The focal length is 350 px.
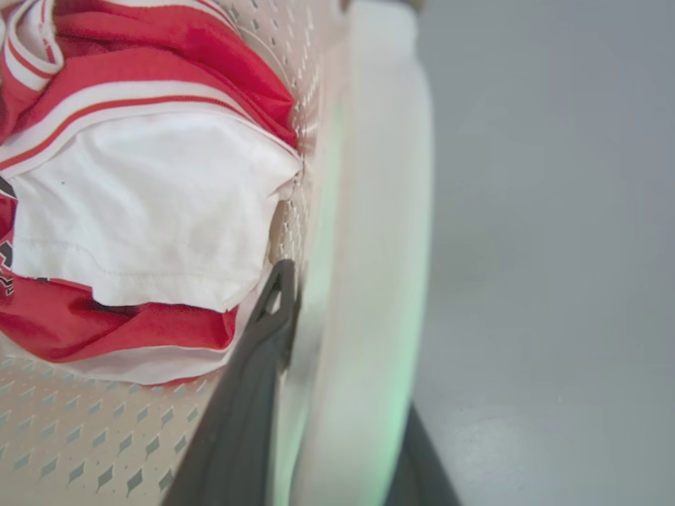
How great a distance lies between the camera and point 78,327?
17.6 cm

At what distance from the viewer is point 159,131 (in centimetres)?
15.4

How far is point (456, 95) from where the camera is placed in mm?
213

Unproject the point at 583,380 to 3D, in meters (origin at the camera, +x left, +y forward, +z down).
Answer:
(-0.185, 0.277, 0.096)

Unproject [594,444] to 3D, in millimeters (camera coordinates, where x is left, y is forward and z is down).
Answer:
(-208, 295, 156)

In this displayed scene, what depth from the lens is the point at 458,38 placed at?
0.667 ft

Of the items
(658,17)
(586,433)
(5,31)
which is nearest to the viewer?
(5,31)

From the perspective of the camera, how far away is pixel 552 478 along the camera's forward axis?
0.995 ft

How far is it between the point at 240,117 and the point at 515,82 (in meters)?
0.16

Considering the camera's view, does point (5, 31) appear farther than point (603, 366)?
No

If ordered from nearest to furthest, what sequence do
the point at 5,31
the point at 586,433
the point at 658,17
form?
the point at 5,31
the point at 658,17
the point at 586,433

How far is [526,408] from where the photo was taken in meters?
0.28

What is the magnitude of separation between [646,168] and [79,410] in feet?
1.20

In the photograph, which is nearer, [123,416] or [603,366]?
[123,416]

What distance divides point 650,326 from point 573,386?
69mm

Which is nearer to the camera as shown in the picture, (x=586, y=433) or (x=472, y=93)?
(x=472, y=93)

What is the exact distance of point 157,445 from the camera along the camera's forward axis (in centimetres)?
16.2

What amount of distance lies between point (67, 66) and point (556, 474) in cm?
44.0

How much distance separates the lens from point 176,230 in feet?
0.57

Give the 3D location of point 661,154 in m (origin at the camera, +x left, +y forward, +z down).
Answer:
(-0.206, 0.233, -0.063)

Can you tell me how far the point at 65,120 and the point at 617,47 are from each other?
0.31 m

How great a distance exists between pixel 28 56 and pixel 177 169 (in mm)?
82

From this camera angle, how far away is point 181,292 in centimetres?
18.3
